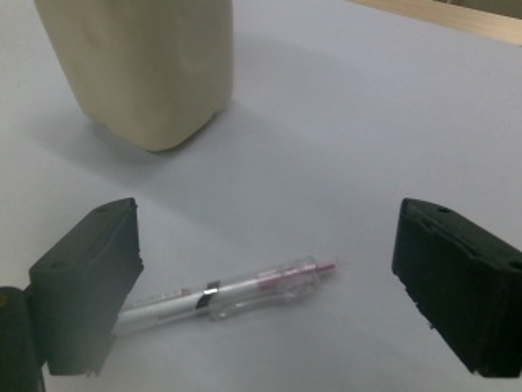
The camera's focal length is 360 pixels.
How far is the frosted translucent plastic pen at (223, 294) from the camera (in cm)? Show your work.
Real span ≈ 1.6 cm
Endpoints: (220, 281), (229, 315)
Span in pixels = sqrt((229 - 220)^2 + (315 - 281)^2) = 35 px
Distance = focal length * real span / span in pixels = 360 * 1.6 / 35 = 16.5 cm
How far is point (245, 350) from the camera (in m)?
0.144
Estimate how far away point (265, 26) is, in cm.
30.8
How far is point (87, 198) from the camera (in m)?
0.194
